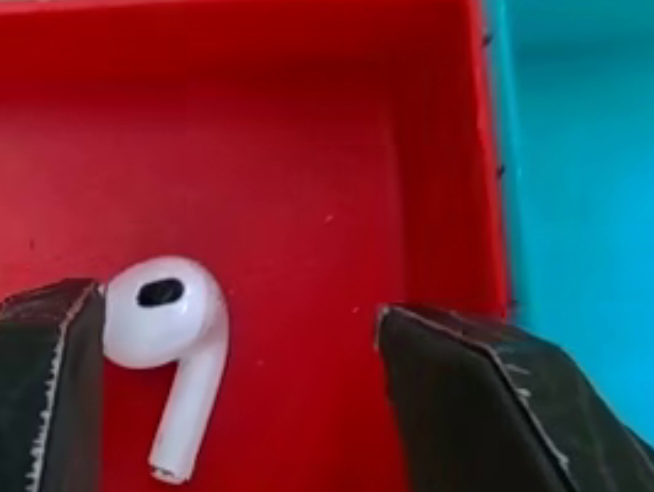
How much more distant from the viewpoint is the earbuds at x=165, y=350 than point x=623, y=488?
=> about 6.3 cm
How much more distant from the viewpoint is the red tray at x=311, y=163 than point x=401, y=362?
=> about 3.9 cm
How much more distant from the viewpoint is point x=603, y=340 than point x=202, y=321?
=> about 2.1 cm
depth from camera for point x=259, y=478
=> about 14.0 cm
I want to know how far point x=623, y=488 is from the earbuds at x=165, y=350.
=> about 7.6 cm
